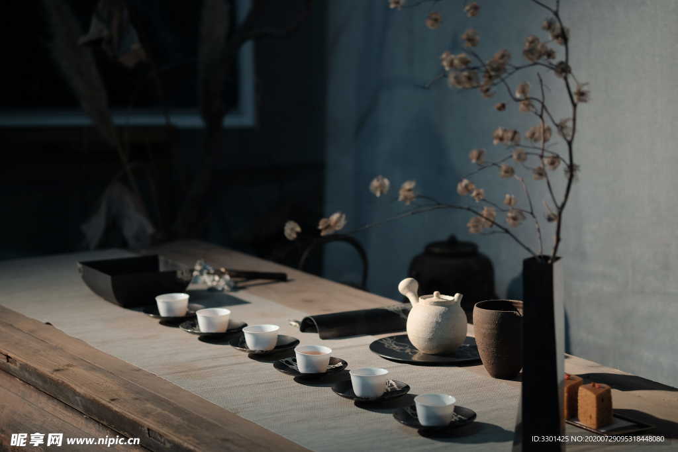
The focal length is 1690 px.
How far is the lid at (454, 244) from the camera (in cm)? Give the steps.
Edge pixels: (424, 247), (478, 247)
Actual span ≈ 11.7 cm
Span in the image = 478 − 424 = 54 px
Distance = focal length × actual span / span in the image = 1690 × 11.7 / 54 = 366.2 cm
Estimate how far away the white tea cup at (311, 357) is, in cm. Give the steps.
Edge pixels: (295, 354), (331, 354)
Actual span ≈ 5.9 cm
Span in the image = 331 − 295 = 36 px
Distance = focal length × actual span / span in the image = 1690 × 5.9 / 36 = 277.0 cm
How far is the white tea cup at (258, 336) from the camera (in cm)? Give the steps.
Edge pixels: (242, 331), (278, 331)
Actual span ≈ 6.2 cm
Span in the image = 278 − 242 = 36 px
Distance = focal length × actual span / span in the image = 1690 × 6.2 / 36 = 291.1 cm
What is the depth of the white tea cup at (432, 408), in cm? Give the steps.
Edge pixels: (414, 405), (455, 405)
Actual span ≈ 5.9 cm
Span in the image = 455 − 414 = 41 px
Distance = focal length × actual span / span in the image = 1690 × 5.9 / 41 = 243.2 cm
